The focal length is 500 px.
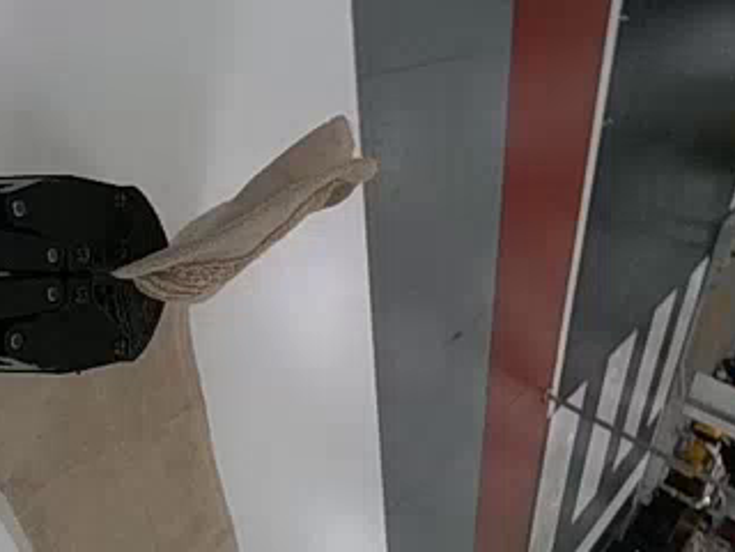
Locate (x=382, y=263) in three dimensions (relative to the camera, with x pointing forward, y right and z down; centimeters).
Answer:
(186.6, 5.2, -4.7)

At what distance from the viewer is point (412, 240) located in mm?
1947

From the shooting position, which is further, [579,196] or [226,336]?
[579,196]

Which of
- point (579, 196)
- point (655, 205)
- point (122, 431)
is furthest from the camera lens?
point (655, 205)

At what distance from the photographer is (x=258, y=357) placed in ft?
1.665

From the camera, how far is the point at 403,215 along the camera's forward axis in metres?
1.863

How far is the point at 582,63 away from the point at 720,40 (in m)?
2.043

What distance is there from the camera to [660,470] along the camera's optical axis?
24.545 ft

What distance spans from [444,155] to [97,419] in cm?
171.7

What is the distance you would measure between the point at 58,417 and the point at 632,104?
336.1cm

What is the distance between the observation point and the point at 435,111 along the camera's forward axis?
180.4 centimetres

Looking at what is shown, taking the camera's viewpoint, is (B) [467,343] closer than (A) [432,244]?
No

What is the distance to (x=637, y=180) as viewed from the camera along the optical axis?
11.209ft

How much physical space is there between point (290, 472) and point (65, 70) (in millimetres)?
488

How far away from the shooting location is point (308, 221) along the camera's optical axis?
496 mm

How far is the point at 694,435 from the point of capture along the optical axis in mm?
7218

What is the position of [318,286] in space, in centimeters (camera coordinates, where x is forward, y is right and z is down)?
(53.7, -5.4, 1.1)
